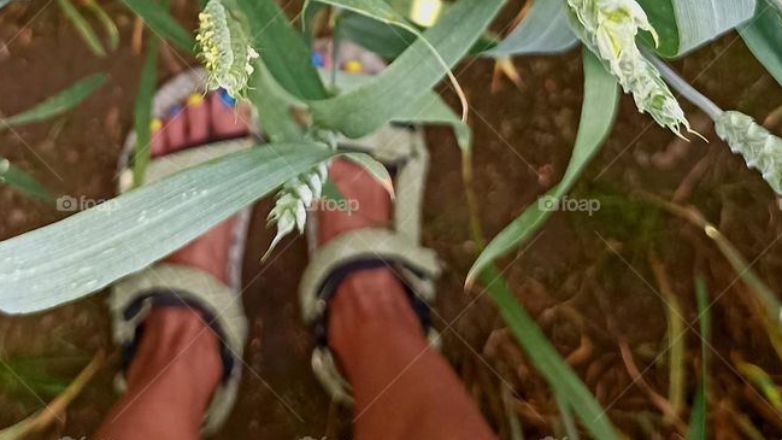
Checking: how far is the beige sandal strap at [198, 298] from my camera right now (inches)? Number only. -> 26.7
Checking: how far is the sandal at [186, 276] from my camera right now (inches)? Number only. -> 26.8
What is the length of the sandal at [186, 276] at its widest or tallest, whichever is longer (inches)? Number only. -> 8.7
